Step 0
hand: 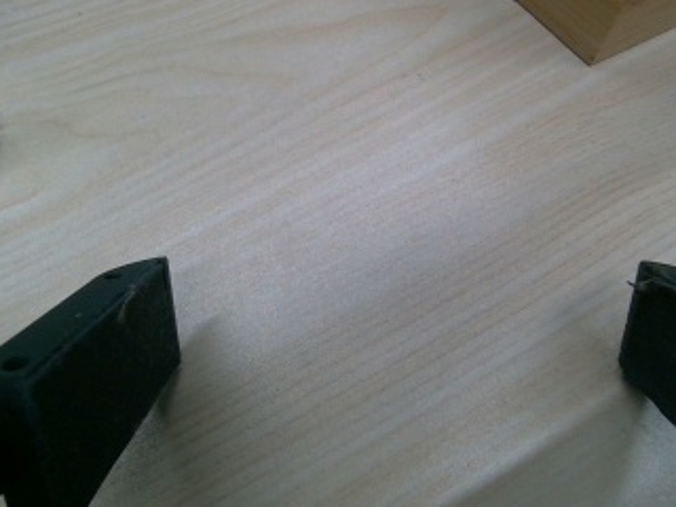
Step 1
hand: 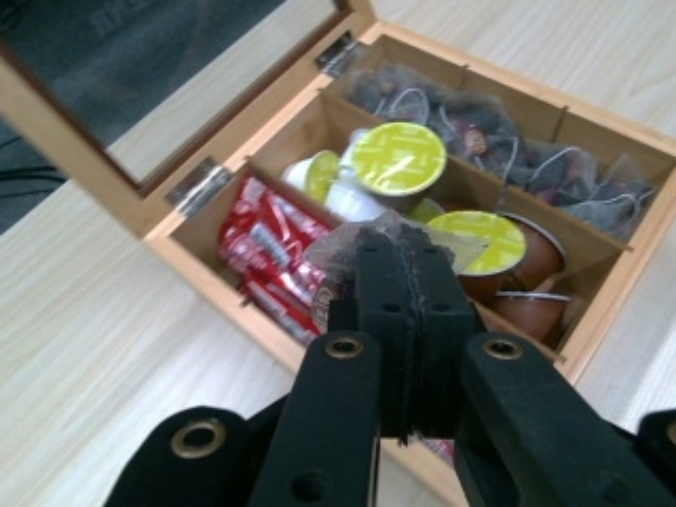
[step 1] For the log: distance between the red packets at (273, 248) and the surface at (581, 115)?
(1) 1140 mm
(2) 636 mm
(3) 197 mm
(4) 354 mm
(3)
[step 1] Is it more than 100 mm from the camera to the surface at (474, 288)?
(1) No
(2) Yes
(2)
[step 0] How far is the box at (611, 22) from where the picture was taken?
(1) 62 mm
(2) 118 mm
(2)
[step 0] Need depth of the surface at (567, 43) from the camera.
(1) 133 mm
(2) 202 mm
(1)
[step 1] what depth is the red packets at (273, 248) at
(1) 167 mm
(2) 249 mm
(2)
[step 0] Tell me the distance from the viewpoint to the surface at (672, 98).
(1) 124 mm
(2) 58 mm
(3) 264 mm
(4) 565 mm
(1)
